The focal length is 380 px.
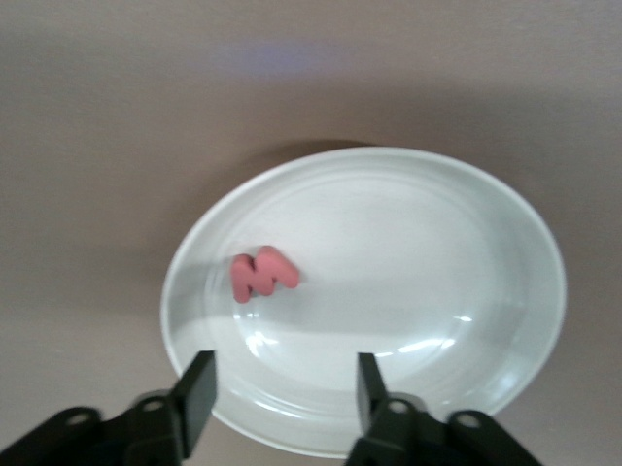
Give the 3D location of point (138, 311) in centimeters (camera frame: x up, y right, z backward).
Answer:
(-4.4, -9.9, -21.2)

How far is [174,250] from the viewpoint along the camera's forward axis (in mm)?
194

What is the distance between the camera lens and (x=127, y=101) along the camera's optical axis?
15.9cm

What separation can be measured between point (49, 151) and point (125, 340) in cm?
11.4

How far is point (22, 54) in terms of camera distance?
5.93 inches

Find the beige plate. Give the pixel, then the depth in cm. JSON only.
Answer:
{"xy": [437, 252], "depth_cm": 18.9}

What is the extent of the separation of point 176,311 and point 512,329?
176 millimetres

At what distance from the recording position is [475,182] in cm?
15.6

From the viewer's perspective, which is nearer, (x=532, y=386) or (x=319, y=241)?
(x=319, y=241)

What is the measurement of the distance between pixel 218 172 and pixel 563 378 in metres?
0.243

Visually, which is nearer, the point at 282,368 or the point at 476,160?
the point at 476,160

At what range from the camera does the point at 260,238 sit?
184mm

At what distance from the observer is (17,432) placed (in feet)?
0.860

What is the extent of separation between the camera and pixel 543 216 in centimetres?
18.5

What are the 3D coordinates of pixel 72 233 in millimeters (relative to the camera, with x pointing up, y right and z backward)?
(1, -122, -189)

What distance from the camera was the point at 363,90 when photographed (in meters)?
0.157

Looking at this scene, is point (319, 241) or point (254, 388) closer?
point (319, 241)

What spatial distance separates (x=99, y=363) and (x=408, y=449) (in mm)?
210
